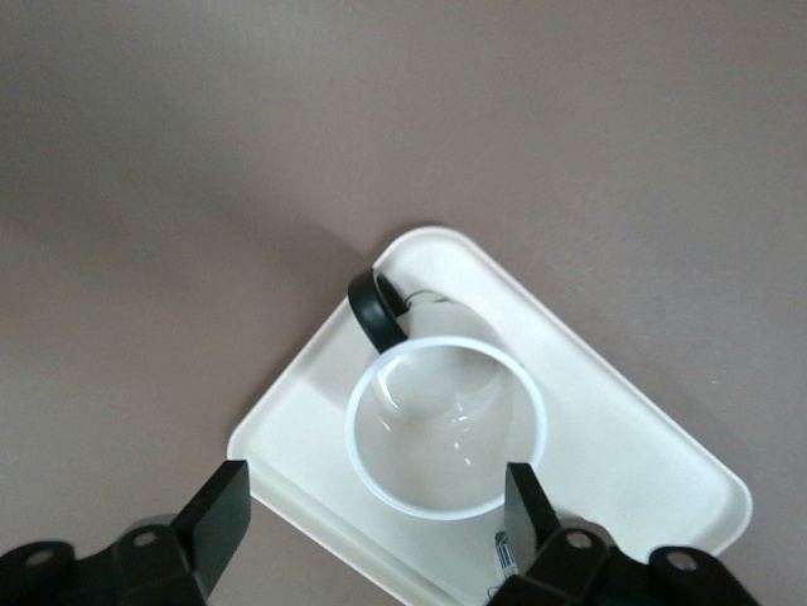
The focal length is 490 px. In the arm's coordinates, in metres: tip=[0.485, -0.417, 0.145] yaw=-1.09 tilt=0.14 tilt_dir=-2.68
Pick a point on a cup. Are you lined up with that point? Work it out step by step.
Cup: pixel (444, 409)
Where the gripper would land: (391, 354)
Offset right in the picture ≈ 0.032 m
Offset up in the picture ≈ -0.037 m
Picture right, in the arm's axes = (cos(yaw), sin(yaw)) = (cos(-1.09), sin(-1.09)) = (0.462, -0.887)
Picture up, in the arm's axes = (-sin(yaw), cos(yaw)) = (0.887, 0.462)
Move = offset right × picture right + offset up × picture up = 0.032 × (0.462, -0.887) + (-0.037) × (0.887, 0.462) = (-0.018, -0.045) m
Goal = tip + move = (0.485, -0.417) + (-0.018, -0.045) = (0.467, -0.462) m
Distance to move = √((-0.018)² + (-0.045)²) = 0.048 m
Lined up (within 0.02 m)? 0.048 ≥ 0.02, so no
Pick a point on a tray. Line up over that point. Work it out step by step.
Tray: pixel (621, 467)
Where the gripper would land: (391, 354)
Offset right in the picture ≈ 0.151 m
Offset up in the picture ≈ -0.082 m
Picture right, in the arm's axes = (cos(yaw), sin(yaw)) = (cos(-1.09), sin(-1.09)) = (0.462, -0.887)
Picture up, in the arm's axes = (-sin(yaw), cos(yaw)) = (0.887, 0.462)
Move = offset right × picture right + offset up × picture up = 0.151 × (0.462, -0.887) + (-0.082) × (0.887, 0.462) = (-0.003, -0.172) m
Goal = tip + move = (0.485, -0.417) + (-0.003, -0.172) = (0.482, -0.589) m
Distance to move = √((-0.003)² + (-0.172)²) = 0.172 m
Lined up to begin with (within 0.02 m)? 0.172 ≥ 0.02, so no
